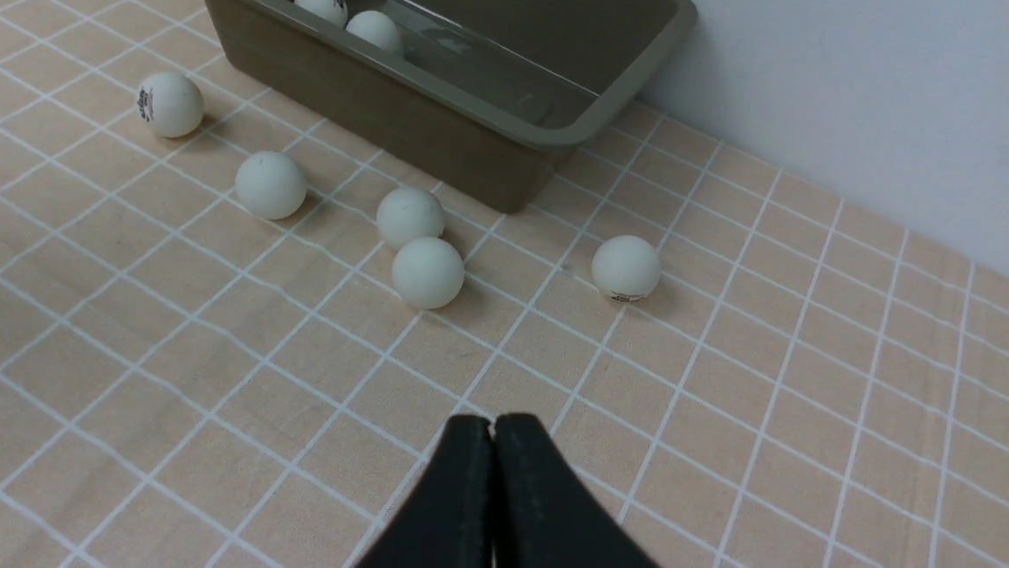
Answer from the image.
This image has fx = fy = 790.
The span of the ball at (428, 269) from edge to edge is 3.9 centimetres.
From the lens, the ball at (428, 269) is about 42.2 centimetres away.
